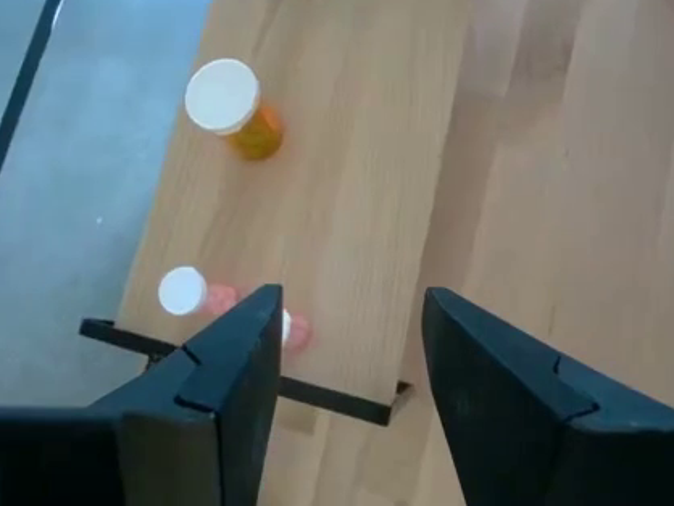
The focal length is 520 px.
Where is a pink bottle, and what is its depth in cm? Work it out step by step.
Position in the image: (191, 297)
Endpoints: (198, 269), (198, 311)
Size in pixels = 311 - 269 = 42 px
Real size ≈ 2.3 cm
Distance = focal length × real size / size in pixels = 520 × 2.3 / 42 = 28.5 cm
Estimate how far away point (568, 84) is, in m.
0.471
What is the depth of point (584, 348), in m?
0.416
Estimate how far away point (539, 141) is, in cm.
46.5
